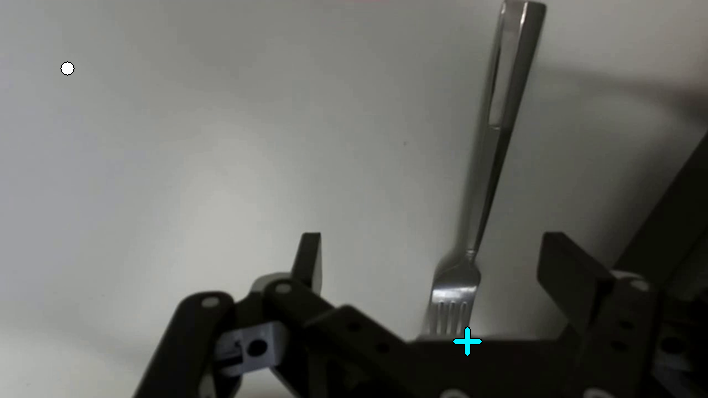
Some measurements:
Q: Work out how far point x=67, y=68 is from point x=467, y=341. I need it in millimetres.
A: ~200 millimetres
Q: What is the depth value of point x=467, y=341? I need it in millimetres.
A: ~96 millimetres
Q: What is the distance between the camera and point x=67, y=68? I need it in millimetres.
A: ~181 millimetres
